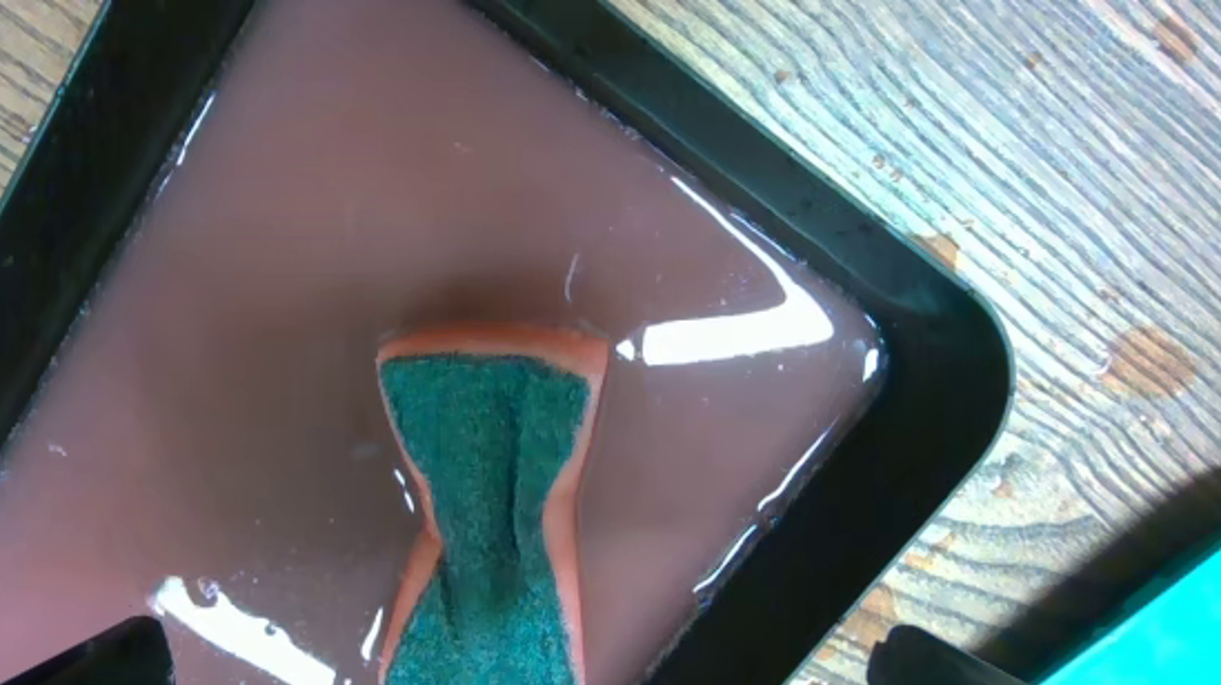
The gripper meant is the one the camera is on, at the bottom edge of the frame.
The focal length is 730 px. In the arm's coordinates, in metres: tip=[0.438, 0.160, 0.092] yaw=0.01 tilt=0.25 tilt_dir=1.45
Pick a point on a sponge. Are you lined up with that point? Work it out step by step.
Sponge: pixel (485, 534)
Spot straight below the gripper: (509, 493)
Offset right in the picture ≈ -0.006 m
Offset up in the picture ≈ -0.010 m
Picture right, in the arm's axes = (cos(yaw), sin(yaw)) = (cos(0.01), sin(0.01)) = (1.000, 0.010)
Picture up, in the arm's axes = (-sin(yaw), cos(yaw)) = (-0.010, 1.000)
Move = offset right × picture right + offset up × picture up = -0.006 × (1.000, 0.010) + (-0.010) × (-0.010, 1.000) = (-0.006, -0.010) m
New position = tip + move = (0.438, 0.160) + (-0.006, -0.010) = (0.432, 0.150) m
Length of the move = √((-0.006)² + (-0.010)²) = 0.012 m
Lined up (within 0.02 m)? 0.012 < 0.02, so yes
